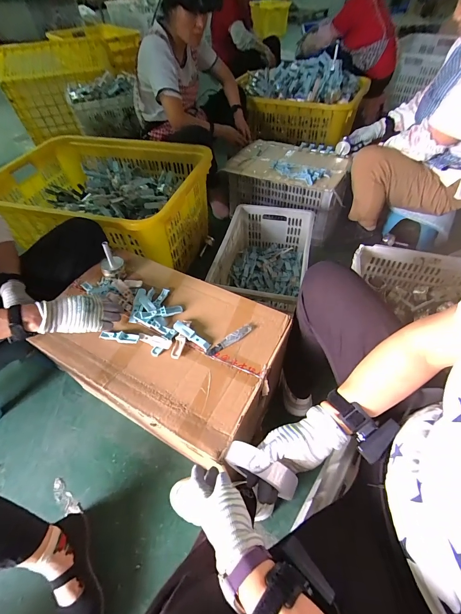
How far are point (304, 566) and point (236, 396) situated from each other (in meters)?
0.275

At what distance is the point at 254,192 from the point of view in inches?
51.50

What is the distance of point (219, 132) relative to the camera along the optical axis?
1.489m

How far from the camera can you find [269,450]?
0.427 meters

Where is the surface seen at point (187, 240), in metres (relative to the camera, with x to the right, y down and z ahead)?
(-0.183, -0.285, 1.201)

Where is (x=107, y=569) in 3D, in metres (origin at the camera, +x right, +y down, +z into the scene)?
(-0.282, 0.602, 0.641)

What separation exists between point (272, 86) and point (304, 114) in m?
0.266

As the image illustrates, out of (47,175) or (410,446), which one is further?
(47,175)

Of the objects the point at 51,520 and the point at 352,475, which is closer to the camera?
the point at 352,475

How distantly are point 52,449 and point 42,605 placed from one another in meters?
0.339

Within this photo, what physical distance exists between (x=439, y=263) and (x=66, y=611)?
1.302m

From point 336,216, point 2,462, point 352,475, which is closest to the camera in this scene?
point 352,475

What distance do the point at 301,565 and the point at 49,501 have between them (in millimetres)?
742

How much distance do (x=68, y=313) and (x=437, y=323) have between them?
669mm

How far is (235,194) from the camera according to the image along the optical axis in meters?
1.403

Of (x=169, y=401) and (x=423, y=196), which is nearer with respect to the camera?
(x=169, y=401)

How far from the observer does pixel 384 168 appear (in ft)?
3.155

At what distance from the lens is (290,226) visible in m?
1.148

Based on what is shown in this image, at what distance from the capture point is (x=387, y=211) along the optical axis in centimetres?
123.0

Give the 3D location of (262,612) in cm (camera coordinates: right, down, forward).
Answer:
(3.4, 32.1, 29.4)

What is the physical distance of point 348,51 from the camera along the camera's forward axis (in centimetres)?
162.7

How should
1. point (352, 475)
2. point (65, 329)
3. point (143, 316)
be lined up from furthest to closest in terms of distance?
point (143, 316) > point (65, 329) > point (352, 475)

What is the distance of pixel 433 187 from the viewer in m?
1.032
